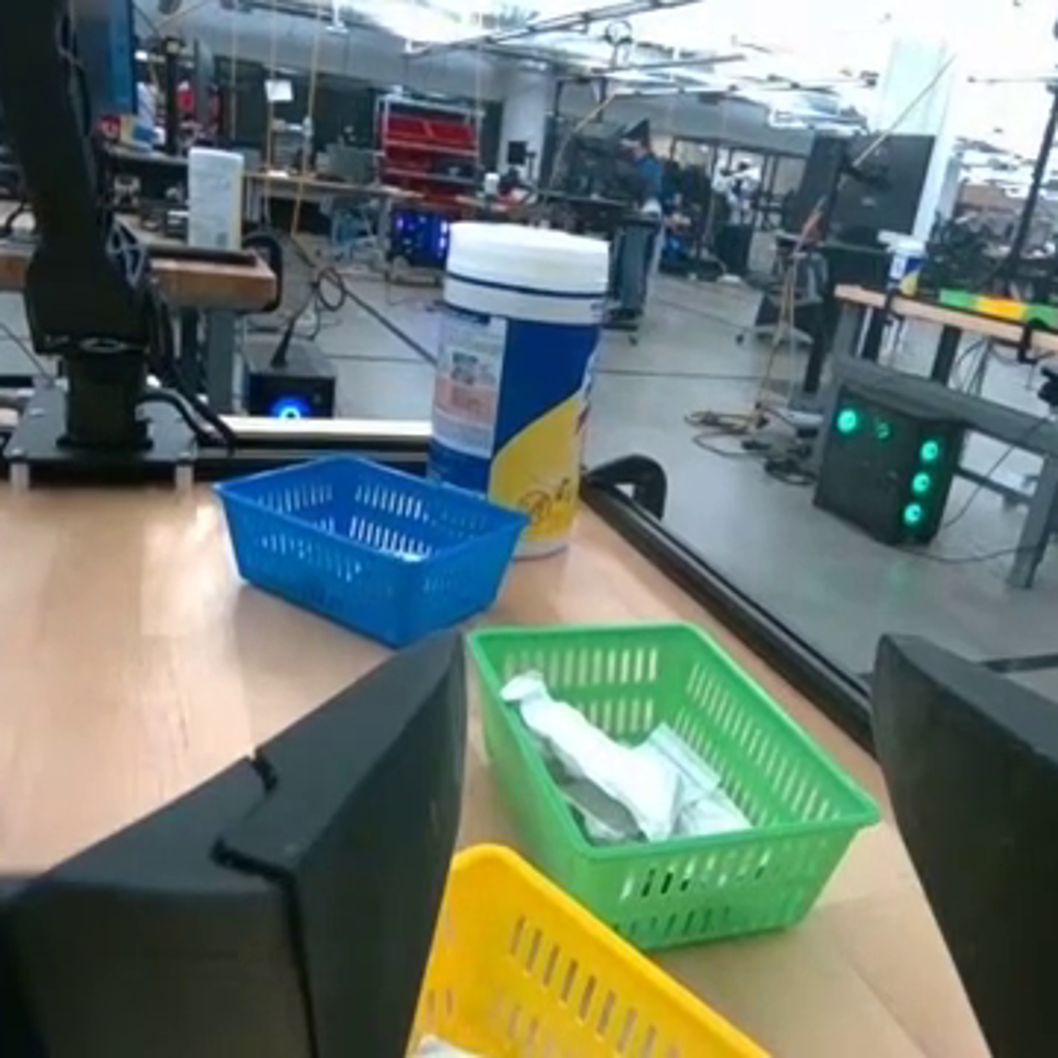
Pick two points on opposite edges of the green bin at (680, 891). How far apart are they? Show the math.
True span ≈ 16.9 cm
Edges: (497, 630), (798, 919)
Apparent span = √((798 − 497)² + (919 − 630)²) = 417 px
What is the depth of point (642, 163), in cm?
422.9
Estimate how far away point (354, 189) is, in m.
3.749
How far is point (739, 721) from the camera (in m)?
0.419
